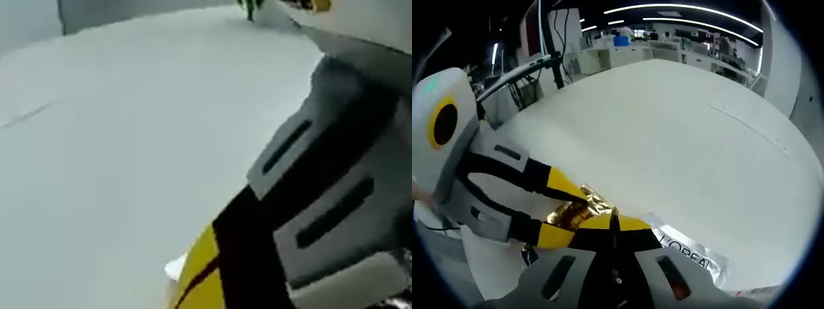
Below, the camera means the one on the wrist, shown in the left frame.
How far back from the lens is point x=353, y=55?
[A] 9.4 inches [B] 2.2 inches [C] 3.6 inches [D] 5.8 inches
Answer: C
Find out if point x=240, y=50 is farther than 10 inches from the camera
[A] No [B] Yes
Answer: B
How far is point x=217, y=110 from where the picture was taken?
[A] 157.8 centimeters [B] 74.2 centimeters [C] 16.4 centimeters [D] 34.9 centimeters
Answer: D
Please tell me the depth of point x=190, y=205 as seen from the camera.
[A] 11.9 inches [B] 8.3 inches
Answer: B
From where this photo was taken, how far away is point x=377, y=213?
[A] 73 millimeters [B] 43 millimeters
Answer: A
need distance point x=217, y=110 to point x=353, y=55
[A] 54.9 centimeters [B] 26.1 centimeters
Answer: B
